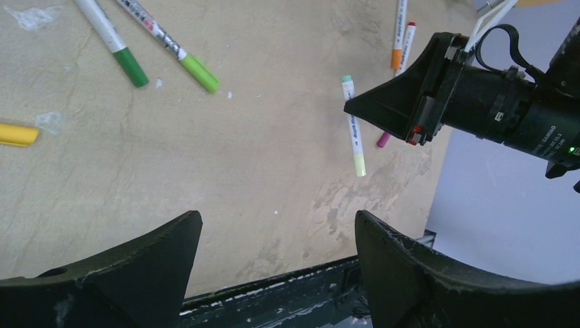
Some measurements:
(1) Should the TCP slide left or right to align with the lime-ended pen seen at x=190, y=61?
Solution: left
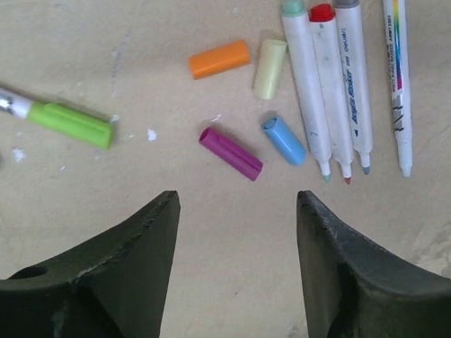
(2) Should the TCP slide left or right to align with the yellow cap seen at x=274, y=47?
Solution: right
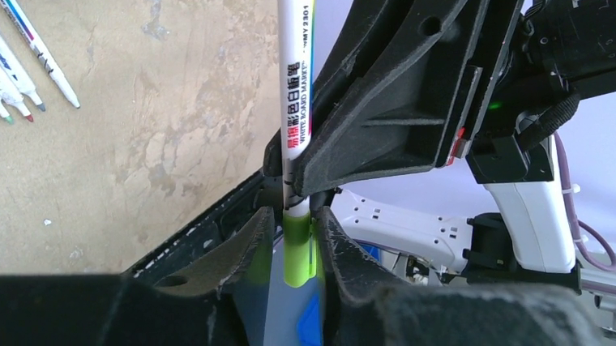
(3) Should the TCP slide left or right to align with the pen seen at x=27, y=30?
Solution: left
